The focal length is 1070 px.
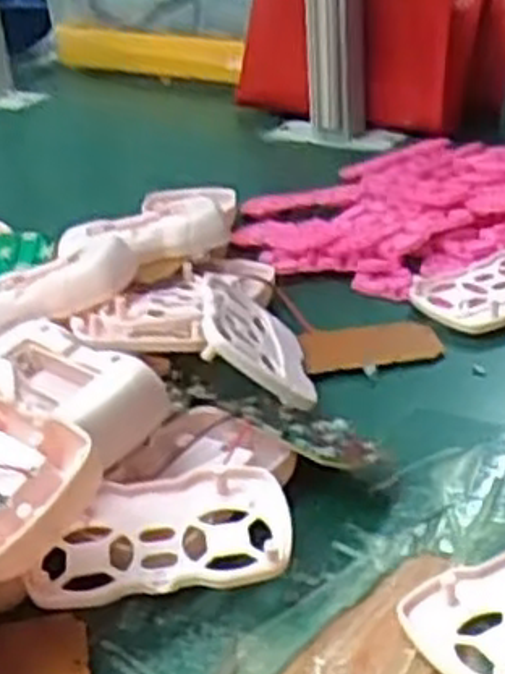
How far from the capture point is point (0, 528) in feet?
1.06

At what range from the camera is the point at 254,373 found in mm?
415

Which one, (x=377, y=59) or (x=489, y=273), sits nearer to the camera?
(x=489, y=273)

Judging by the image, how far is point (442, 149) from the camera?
26.75 inches

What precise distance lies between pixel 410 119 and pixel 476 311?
274 mm

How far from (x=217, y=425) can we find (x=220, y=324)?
43mm

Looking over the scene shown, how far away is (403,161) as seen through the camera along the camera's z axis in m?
0.67

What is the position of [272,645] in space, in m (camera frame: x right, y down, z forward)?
(0.006, 0.097, 0.328)

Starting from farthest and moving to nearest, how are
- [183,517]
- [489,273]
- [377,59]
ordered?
[377,59], [489,273], [183,517]

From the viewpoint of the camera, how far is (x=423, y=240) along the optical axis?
22.46 inches

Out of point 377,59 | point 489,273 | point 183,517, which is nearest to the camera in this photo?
point 183,517

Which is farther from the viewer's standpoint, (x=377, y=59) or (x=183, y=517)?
(x=377, y=59)

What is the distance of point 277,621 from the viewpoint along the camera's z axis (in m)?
0.34

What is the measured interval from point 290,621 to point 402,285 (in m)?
0.24

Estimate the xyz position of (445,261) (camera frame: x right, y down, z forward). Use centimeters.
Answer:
(10.1, -3.8, 56.4)

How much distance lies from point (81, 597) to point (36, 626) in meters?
0.02

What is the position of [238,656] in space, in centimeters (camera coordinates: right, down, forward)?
(-0.4, 9.9, 32.1)

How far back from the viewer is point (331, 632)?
333 mm

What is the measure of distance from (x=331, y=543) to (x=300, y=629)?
0.142ft

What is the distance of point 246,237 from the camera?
0.60m

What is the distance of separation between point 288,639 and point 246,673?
21 millimetres

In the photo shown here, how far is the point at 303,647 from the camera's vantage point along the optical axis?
12.91 inches
